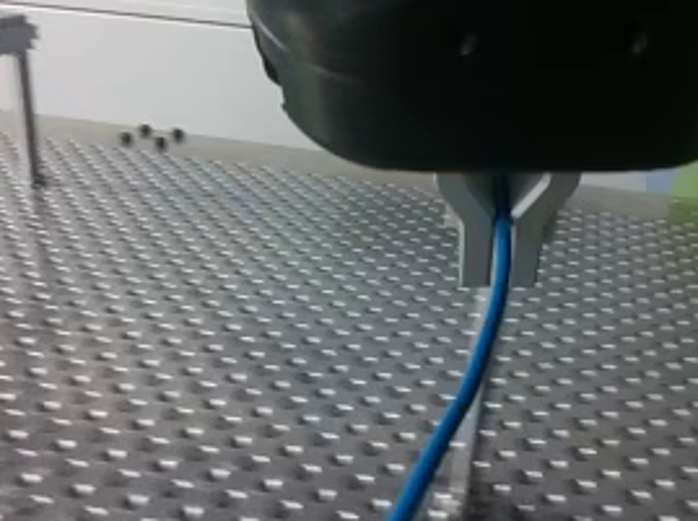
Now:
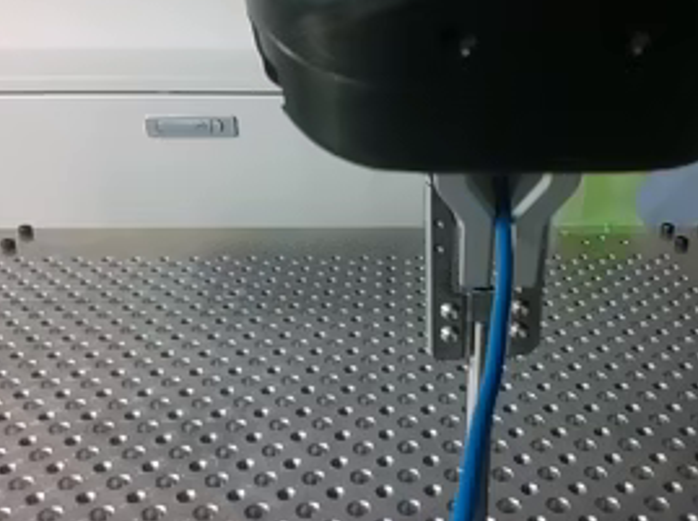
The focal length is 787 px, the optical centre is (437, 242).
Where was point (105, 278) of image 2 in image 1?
[233, 180]
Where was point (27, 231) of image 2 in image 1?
[178, 135]
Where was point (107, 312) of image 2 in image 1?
[228, 206]
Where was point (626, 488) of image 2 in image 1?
[659, 425]
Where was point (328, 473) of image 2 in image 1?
[381, 360]
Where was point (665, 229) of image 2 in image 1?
out of view
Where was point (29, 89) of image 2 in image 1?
[207, 18]
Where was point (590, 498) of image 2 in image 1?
[618, 425]
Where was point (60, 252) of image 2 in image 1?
[202, 154]
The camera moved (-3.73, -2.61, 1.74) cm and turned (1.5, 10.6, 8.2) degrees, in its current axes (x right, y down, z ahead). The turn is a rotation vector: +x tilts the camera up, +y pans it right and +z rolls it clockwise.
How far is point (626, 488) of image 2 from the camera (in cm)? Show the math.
In image 1: (659, 425)
Lens distortion: small
Corrected for the turn = (659, 425) rotated by (-1.5, -10.6, -8.2) degrees = (533, 417)
Parallax in x = 533 - 626 = -93 px
Pixels from centre = 533 - 437 = 96 px
Depth = (focal length * move right - pixels from centre * move ahead) / parallax = (787 * (-3.73) - 96 * 1.74) / (-93) = (-2935.51 - 167.04) / (-93) = -3102.55 / (-93) = 33.4 cm
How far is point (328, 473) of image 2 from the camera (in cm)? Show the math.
In image 1: (381, 360)
Lens distortion: small
Corrected for the turn = (381, 360) rotated by (-1.5, -10.6, -8.2) degrees = (251, 403)
Parallax in x = 251 - 328 = -77 px
Pixels from centre = 251 - 437 = -186 px
Depth = (focal length * move right - pixels from centre * move ahead) / parallax = (787 * (-3.73) - (-186) * 1.74) / (-77) = (-2935.51 - (-323.64)) / (-77) = -2611.87 / (-77) = 33.9 cm
